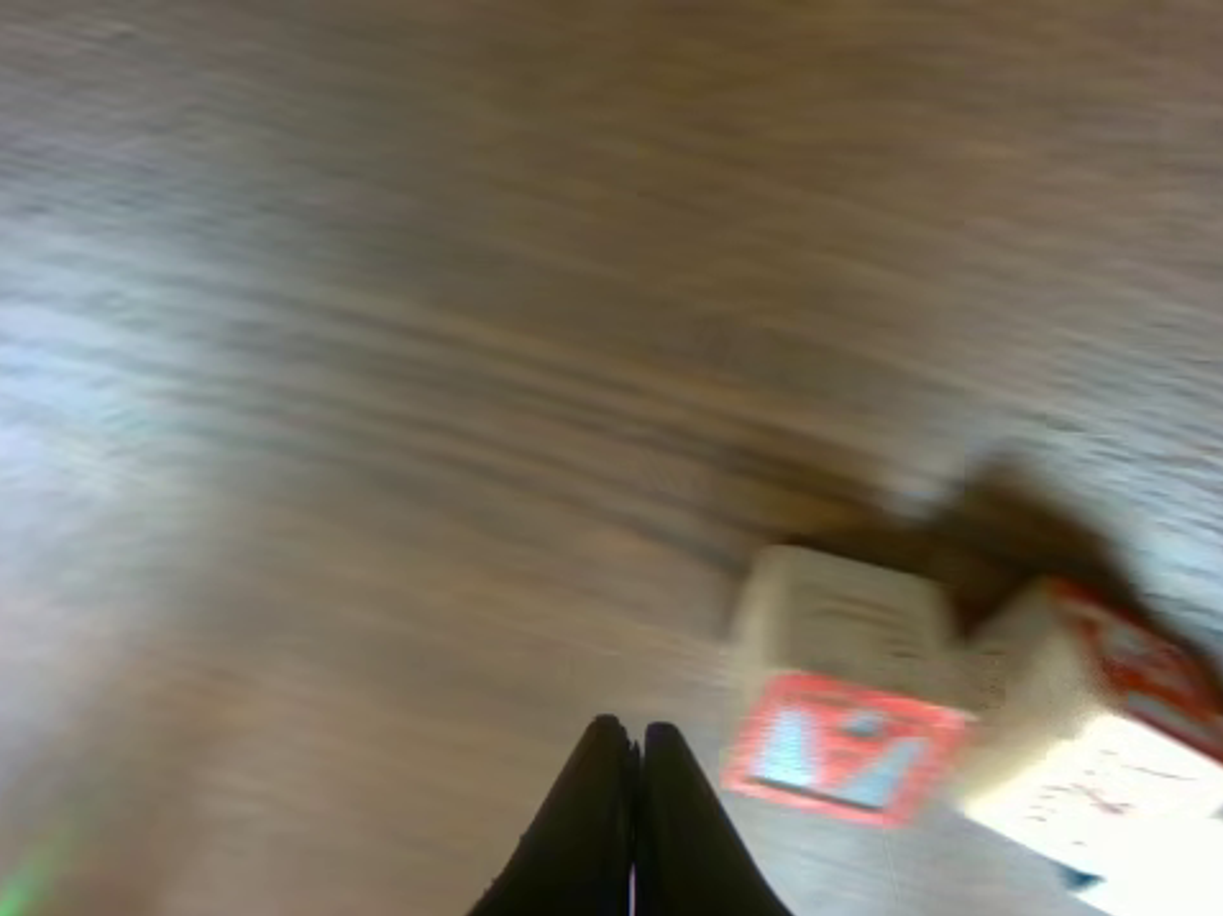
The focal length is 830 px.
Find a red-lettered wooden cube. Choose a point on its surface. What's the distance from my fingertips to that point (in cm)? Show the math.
Where the fingertips would meet: at (628, 762), depth ≈ 9.5 cm
Red-lettered wooden cube: at (850, 733), depth ≈ 12.5 cm
Forward = object depth - fingertip depth = 12.5 - 9.5 = 3.0 cm
Right of the fingertips ≈ 3.3 cm
Down from the fingertips ≈ 0.7 cm
Total distance = √(forward² + right² + down²) = √(3.0² + 3.3² + 0.7²) = 4.5 cm
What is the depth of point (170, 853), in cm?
23.0
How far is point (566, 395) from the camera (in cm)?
13.6
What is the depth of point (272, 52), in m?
0.115
